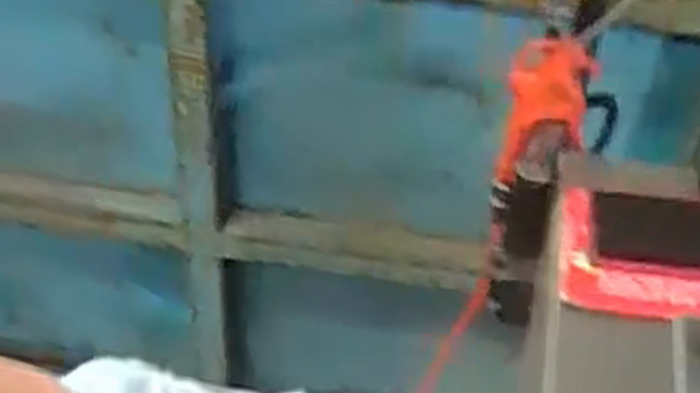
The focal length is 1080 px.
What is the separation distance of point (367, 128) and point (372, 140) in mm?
18

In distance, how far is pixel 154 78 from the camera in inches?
50.79

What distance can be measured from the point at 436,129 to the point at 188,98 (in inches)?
11.69

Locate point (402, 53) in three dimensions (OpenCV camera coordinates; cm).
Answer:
(5.7, -15.6, 119.9)

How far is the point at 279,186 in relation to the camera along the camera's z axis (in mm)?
1375

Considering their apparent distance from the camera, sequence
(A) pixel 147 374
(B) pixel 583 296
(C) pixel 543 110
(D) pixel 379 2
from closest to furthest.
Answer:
(A) pixel 147 374 → (B) pixel 583 296 → (C) pixel 543 110 → (D) pixel 379 2

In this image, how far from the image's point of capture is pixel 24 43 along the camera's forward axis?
1.315 meters

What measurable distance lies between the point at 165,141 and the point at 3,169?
0.783 feet

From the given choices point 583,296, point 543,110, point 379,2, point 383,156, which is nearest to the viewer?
point 583,296

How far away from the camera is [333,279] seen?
4.589ft

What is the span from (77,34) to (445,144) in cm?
45.5

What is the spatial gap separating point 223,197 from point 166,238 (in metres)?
0.103

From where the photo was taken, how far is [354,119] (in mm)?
1287

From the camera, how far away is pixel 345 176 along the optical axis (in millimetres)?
1346

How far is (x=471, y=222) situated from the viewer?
1.343 meters

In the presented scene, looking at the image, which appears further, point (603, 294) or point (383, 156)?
point (383, 156)

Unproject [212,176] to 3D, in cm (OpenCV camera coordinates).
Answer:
(-17.6, -2.5, 137.5)

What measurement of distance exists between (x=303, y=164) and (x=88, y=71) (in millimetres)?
284

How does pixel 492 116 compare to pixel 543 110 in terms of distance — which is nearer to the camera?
pixel 543 110

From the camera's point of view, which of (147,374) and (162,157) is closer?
(147,374)

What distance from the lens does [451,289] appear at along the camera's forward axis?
4.515ft

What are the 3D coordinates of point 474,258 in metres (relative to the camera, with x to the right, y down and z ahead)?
(0.156, 0.079, 1.357)

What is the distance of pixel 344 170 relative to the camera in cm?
134.1
